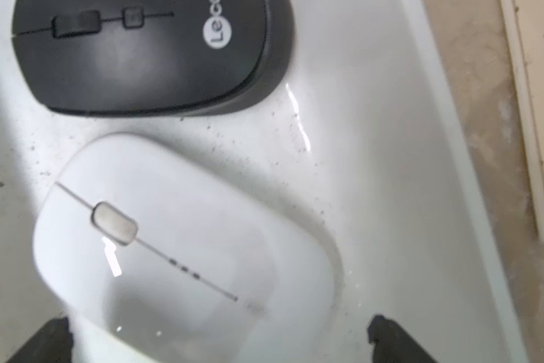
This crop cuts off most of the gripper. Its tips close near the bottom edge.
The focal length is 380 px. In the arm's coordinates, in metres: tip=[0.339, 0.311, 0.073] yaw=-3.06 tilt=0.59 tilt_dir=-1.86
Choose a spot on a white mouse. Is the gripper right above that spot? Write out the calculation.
White mouse: at (204, 279)
Spot straight below the gripper: (203, 301)
Gap right in the picture ~ 0.001 m
Gap up in the picture ~ 0.007 m
Picture right, in the arm's axes = (cos(yaw), sin(yaw)) = (cos(-3.06), sin(-3.06)) = (-0.997, -0.082)
Picture up, in the arm's axes = (-sin(yaw), cos(yaw)) = (0.082, -0.997)
Move = gap right * picture right + gap up * picture up = 0.001 * (-0.997, -0.082) + 0.007 * (0.082, -0.997) = (0.000, -0.007) m
Goal = tip + move = (0.339, 0.311) + (0.000, -0.007) = (0.339, 0.304) m
Length of the move = sqrt(0.000**2 + (-0.007)**2) = 0.007 m
Lined up (within 0.02 m)? 0.007 < 0.02, so yes
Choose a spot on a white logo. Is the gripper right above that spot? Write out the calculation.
White logo: at (215, 30)
Spot straight below the gripper: (203, 301)
Gap right in the picture ~ 0.002 m
Gap up in the picture ~ 0.084 m
Picture right, in the arm's axes = (cos(yaw), sin(yaw)) = (cos(-3.06), sin(-3.06)) = (-0.997, -0.082)
Picture up, in the arm's axes = (-sin(yaw), cos(yaw)) = (0.082, -0.997)
Move = gap right * picture right + gap up * picture up = 0.002 * (-0.997, -0.082) + 0.084 * (0.082, -0.997) = (0.005, -0.084) m
Goal = tip + move = (0.339, 0.311) + (0.005, -0.084) = (0.344, 0.227) m
Length of the move = sqrt(0.005**2 + (-0.084)**2) = 0.084 m
Lined up (within 0.02 m)? 0.084 >= 0.02, so no
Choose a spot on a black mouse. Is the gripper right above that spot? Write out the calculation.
Black mouse: at (156, 28)
Spot straight below the gripper: (203, 301)
Gap right in the picture ~ -0.017 m
Gap up in the picture ~ 0.084 m
Picture right, in the arm's axes = (cos(yaw), sin(yaw)) = (cos(-3.06), sin(-3.06)) = (-0.997, -0.082)
Picture up, in the arm's axes = (-sin(yaw), cos(yaw)) = (0.082, -0.997)
Move = gap right * picture right + gap up * picture up = -0.017 * (-0.997, -0.082) + 0.084 * (0.082, -0.997) = (0.024, -0.082) m
Goal = tip + move = (0.339, 0.311) + (0.024, -0.082) = (0.363, 0.229) m
Length of the move = sqrt(0.024**2 + (-0.082)**2) = 0.085 m
Lined up (within 0.02 m)? 0.085 >= 0.02, so no
